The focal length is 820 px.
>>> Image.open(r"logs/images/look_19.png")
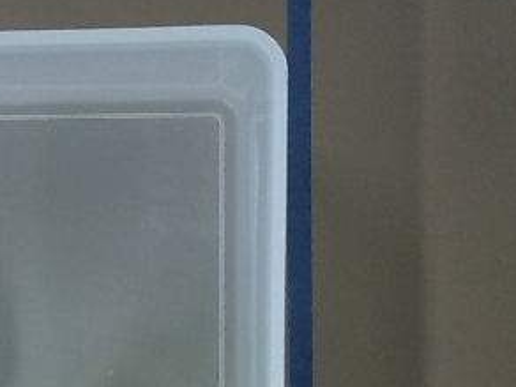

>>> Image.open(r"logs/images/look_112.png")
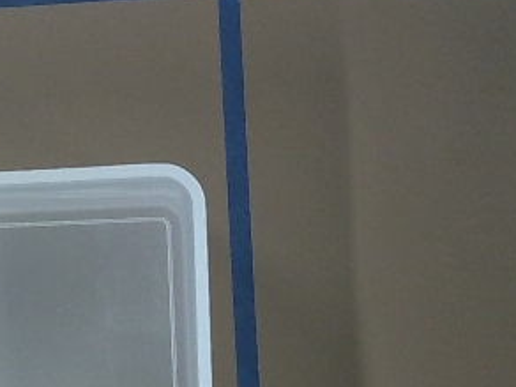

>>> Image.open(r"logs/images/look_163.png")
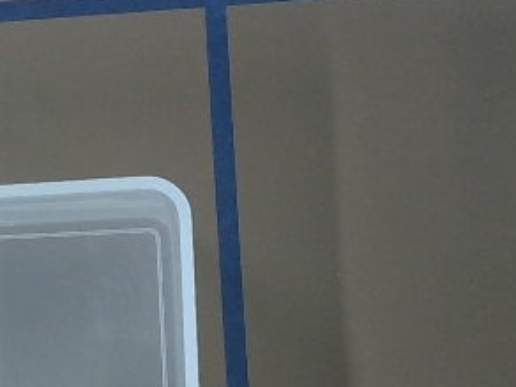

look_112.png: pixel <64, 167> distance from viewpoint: 14.6 in
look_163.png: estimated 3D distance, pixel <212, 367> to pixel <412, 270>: 3.9 in
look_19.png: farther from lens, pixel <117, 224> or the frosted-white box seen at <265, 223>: pixel <117, 224>
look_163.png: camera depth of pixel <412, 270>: 15.1 in
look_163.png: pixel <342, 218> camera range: 15.0 in
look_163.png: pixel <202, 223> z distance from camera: 14.9 in
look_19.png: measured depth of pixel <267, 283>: 10.1 in
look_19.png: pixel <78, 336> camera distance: 13.5 in
